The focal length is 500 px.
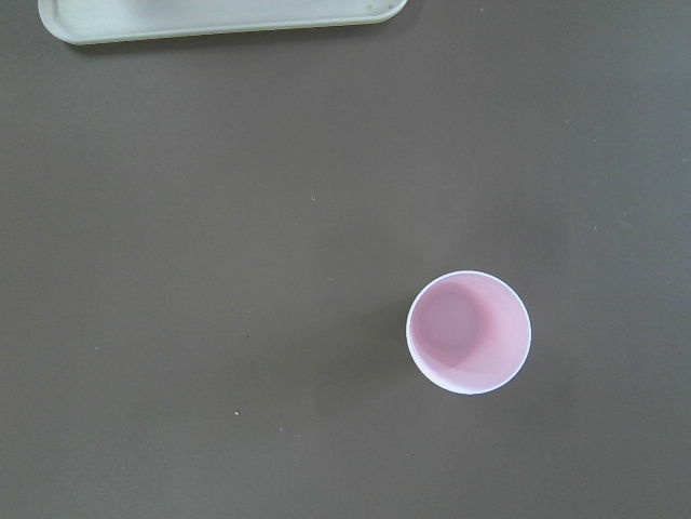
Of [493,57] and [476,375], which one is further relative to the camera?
[493,57]

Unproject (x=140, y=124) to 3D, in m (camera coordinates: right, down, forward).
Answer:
(-0.167, -0.112, 0.408)

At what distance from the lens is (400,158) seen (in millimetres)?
399

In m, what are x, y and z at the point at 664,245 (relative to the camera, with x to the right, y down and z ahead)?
(0.247, -0.013, 0.388)

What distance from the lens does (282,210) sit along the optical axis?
40.1 cm

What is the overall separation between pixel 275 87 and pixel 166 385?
254 millimetres

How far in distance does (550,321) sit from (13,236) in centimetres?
43.6

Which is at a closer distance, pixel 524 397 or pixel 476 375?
pixel 476 375

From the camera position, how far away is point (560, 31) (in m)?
0.397

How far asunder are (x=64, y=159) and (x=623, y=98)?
451 mm

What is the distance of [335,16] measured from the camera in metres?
0.399

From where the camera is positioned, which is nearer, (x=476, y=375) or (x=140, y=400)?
(x=476, y=375)

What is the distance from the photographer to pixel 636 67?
394 millimetres

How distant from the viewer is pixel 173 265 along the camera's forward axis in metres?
0.403

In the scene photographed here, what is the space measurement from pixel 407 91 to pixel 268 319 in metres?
0.213

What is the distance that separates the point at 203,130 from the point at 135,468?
275 mm

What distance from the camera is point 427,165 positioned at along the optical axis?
398 mm

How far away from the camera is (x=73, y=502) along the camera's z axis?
40.0cm

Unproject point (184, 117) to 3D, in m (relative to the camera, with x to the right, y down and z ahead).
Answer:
(-0.131, -0.117, 0.407)

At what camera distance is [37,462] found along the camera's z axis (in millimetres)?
401

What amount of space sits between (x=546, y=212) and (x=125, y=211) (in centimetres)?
33.5
